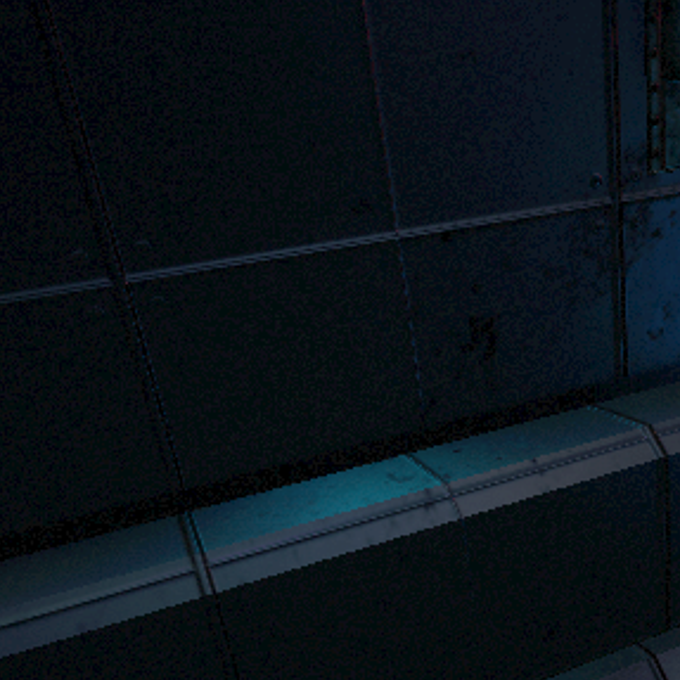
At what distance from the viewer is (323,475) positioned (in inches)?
98.8

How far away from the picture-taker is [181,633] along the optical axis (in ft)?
6.56

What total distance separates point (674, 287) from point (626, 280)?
20cm

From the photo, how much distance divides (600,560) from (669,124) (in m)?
1.41

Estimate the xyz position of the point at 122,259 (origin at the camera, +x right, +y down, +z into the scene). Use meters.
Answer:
(-0.53, -0.18, 2.07)

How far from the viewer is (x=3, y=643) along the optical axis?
1904 mm

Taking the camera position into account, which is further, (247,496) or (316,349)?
(247,496)

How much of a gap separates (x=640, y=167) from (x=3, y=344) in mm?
1905

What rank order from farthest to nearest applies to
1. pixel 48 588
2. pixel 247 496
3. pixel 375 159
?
pixel 247 496
pixel 375 159
pixel 48 588

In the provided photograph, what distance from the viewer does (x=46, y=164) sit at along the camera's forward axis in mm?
2003

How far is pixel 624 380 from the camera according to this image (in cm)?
280

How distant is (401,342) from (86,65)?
3.34 feet

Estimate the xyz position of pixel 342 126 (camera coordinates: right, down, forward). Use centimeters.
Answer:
(2, -54, 218)

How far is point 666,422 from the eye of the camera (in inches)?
97.0

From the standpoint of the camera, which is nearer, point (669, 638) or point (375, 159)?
point (375, 159)

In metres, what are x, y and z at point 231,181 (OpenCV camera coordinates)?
(-0.26, -0.38, 2.12)

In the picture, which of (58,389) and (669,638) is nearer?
(58,389)

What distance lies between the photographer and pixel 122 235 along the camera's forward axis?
2064mm

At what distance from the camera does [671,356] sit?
8.50 ft

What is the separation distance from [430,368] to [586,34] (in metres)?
1.05

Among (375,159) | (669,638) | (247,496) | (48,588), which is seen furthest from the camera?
(669,638)

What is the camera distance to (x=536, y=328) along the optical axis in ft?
7.95

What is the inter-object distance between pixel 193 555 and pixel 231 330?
2.04ft
